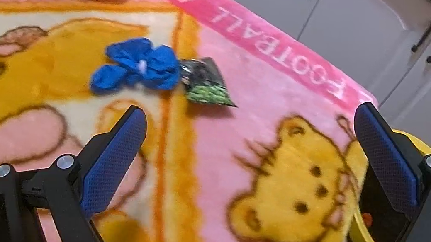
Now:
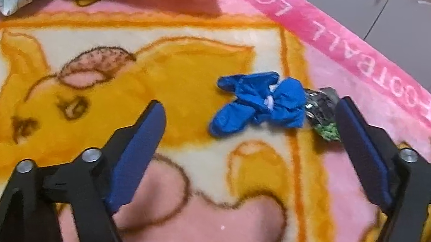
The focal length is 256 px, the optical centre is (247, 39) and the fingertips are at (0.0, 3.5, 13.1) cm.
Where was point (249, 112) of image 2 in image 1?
[122, 72]
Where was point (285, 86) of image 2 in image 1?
[157, 52]
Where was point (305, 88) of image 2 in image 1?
[184, 58]
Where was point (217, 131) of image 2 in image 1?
[94, 88]
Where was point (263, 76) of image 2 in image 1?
[135, 42]
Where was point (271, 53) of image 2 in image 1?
[164, 31]
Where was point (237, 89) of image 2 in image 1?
[116, 54]
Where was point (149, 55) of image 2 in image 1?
[58, 32]
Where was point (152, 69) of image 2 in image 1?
[58, 43]
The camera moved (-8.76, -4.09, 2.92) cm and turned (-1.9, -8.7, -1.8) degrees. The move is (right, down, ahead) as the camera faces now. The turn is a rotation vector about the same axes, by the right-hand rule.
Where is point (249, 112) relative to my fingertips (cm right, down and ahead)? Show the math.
Match in image 1: (122, 72)
Lens distortion: too large to triangulate
Estimated depth: about 21.0 cm
Right of the camera = (x - centre x) * depth / focal length = (249 - 247) * 21.0 / 256 = 0.2 cm
Down from the camera = (y - centre y) * depth / focal length = (112 - 39) * 21.0 / 256 = 6.0 cm
From the fingertips = (right, down, depth) - fingertips = (0.2, 6.0, 21.0) - (0.0, 3.5, 13.1) = (0.2, 2.5, 7.9) cm
Is that point where the fingertips would close? no
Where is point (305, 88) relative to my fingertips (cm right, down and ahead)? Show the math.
Match in image 1: (184, 58)
Lens distortion: small
Without the rotation = (184, 58) rotated by (1.9, 8.7, 1.8) degrees = (224, 48)
Shift in x = 224 - 305 = -81 px
Pixels from centre = 224 - 247 = -23 px
Depth = (focal length * move right - pixels from centre * move ahead) / shift = (256 * (-8.76) - (-23) * 2.92) / (-81) = (-2242.56 - (-67.16)) / (-81) = -2175.4 / (-81) = 26.9 cm
Right of the camera: about 6.3 cm
Down from the camera: about 5.3 cm
From the fingertips = (right, down, depth) - fingertips = (6.3, 5.3, 26.9) - (0.0, 3.5, 13.1) = (6.3, 1.8, 13.8) cm
Is that point where the fingertips would close? no
